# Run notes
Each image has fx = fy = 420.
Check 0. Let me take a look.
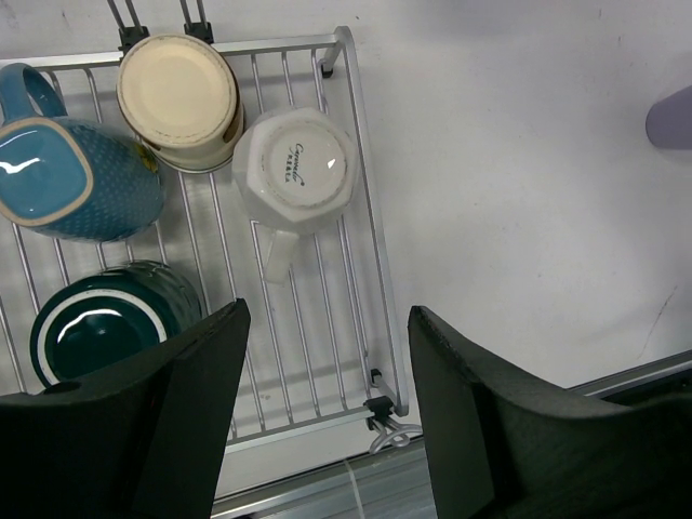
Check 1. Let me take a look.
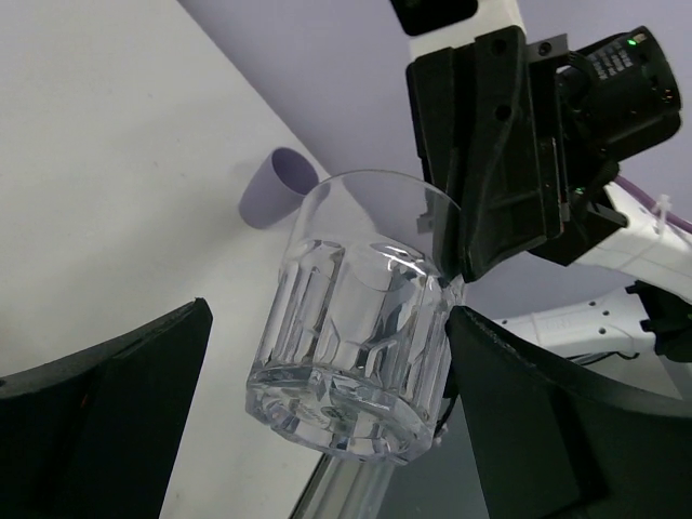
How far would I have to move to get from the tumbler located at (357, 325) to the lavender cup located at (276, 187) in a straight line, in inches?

17 inches

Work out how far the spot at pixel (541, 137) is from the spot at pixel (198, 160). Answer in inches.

20 inches

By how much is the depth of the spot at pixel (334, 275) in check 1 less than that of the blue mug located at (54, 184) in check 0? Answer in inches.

3 inches

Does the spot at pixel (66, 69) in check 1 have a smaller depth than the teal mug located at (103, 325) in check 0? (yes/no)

no

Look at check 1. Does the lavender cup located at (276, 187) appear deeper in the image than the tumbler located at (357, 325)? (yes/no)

yes

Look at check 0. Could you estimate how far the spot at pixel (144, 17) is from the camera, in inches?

14 inches

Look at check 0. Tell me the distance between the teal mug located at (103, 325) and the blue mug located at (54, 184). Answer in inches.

3 inches

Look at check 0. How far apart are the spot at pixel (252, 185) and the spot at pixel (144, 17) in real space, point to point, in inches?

9 inches

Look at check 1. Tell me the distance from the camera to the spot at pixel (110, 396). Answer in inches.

3 inches

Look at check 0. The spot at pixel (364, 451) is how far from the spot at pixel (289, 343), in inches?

6 inches

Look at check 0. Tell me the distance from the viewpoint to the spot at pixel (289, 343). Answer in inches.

16 inches

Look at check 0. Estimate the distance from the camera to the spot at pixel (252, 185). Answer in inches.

9 inches

